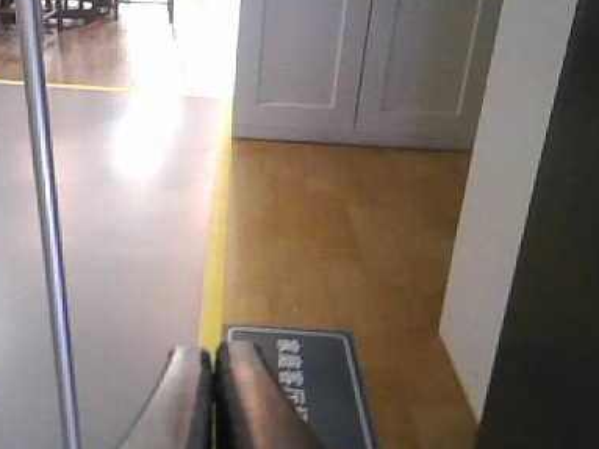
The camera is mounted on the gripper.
How much farther than the point at (520,116) is the point at (405,47) from the camera, in m? Digits only.
1.43
How much farther than the point at (52,276) is the point at (11,416) from the camera, in m? Digits only.
0.56
How much farther than the point at (541,25) is the point at (286,365) from the camera, in m? Digits only.
0.34
What is the depth value of the point at (129,360), in m? Digits only.
1.67
Q: distance between the point at (405,47) and the point at (129,360), in m? Digits only.
1.71
How far off is the point at (520,116) from the point at (286,365), in m? Digits only.
0.71
